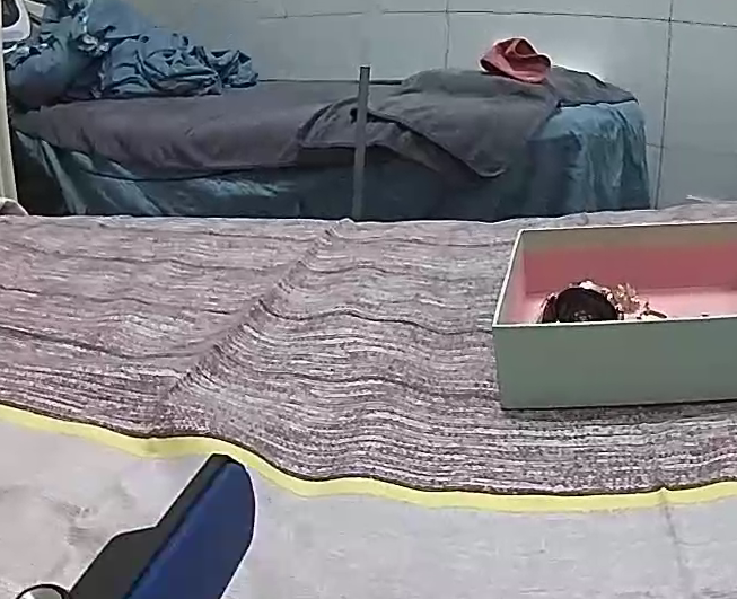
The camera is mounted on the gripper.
Is pixel [409, 188] less than 2 m away from where the picture was taken?
=> yes
Of pixel [380, 121] and pixel [49, 78], which one is farther from the camera?
=> pixel [49, 78]
Which has more distance from the camera: pixel [395, 178] or pixel [702, 99]?
=> pixel [702, 99]
How far does pixel [488, 111] lie from the point of view of this shot? In metres, please.
=> 1.011
What is the true 3D distance from pixel [49, 78] to pixel [488, 111]? In metres, please.
=> 1.334
Give the depth of pixel [678, 11] relative to the camera. In metres, please.
=> 1.328
